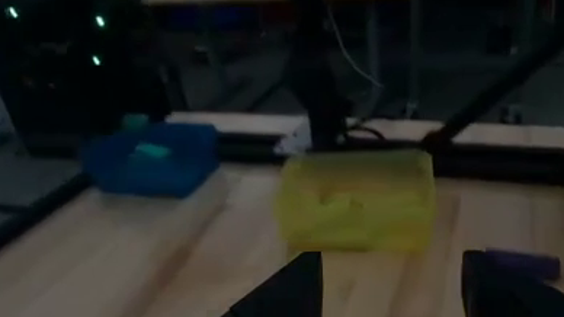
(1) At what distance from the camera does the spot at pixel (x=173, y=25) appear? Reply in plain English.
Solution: Maybe 3.88m.
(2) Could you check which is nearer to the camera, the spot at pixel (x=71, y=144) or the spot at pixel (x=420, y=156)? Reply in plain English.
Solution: The spot at pixel (x=420, y=156) is the nearer one.
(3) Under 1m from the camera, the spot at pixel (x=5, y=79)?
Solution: no
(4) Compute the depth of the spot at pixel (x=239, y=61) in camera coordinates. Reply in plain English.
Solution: Around 4.34m.
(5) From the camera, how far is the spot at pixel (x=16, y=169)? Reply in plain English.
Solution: The camera is 3.02m from the spot at pixel (x=16, y=169).
